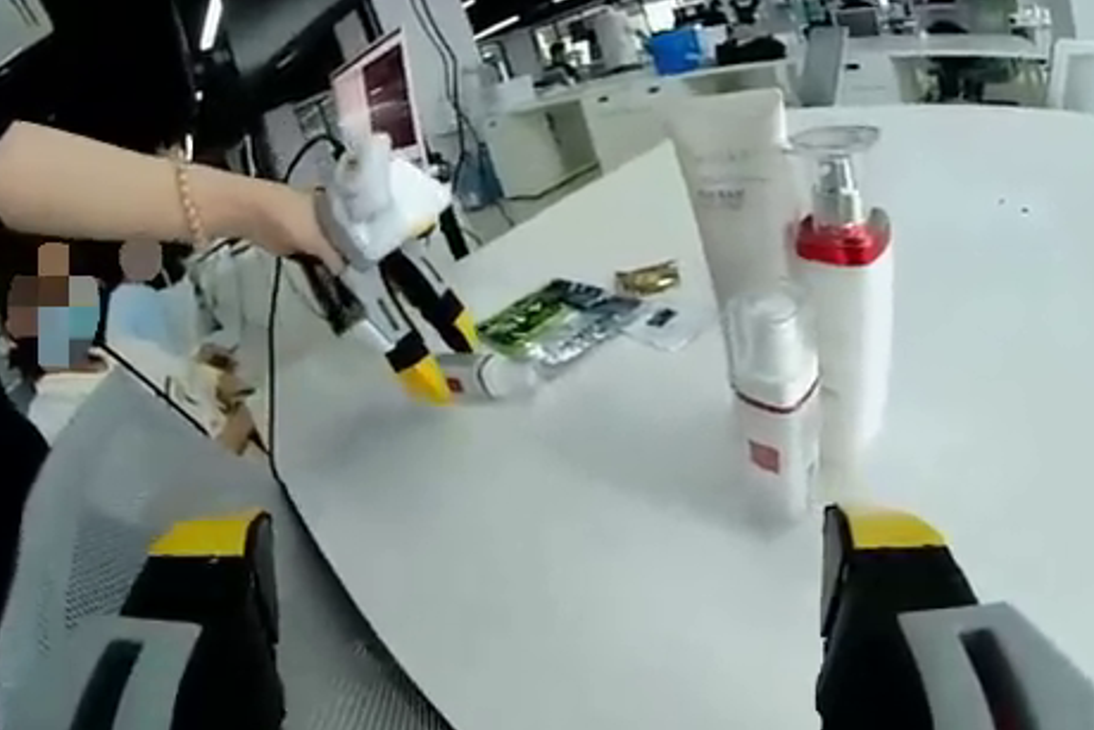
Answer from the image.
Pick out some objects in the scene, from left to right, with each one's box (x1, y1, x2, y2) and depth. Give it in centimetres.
computer monitor: [333, 31, 426, 164]; 80.9 cm
blue box: [649, 29, 704, 76]; 262.9 cm
white squeeze tube: [661, 88, 797, 307]; 20.3 cm
white bottle with red collar: [723, 283, 820, 518]; 16.9 cm
white bottle with red collar: [792, 126, 894, 478]; 17.4 cm
white chair: [794, 26, 847, 107]; 176.5 cm

